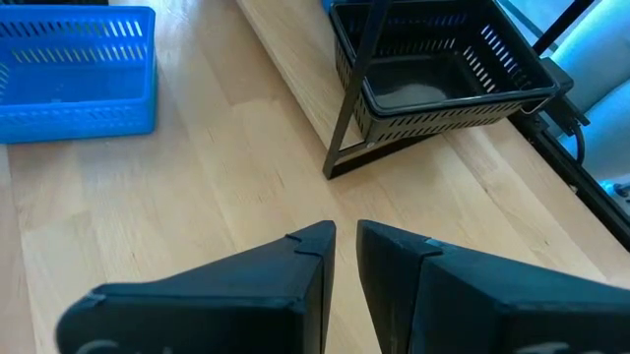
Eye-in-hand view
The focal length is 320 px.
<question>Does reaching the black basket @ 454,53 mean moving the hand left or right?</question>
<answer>Right</answer>
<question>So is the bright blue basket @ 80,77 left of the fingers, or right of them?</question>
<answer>Left</answer>
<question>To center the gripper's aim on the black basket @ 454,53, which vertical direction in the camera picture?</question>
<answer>Up</answer>
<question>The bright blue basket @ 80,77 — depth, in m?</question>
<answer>0.325 m</answer>
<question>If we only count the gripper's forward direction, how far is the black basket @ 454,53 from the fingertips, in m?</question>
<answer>0.250 m</answer>
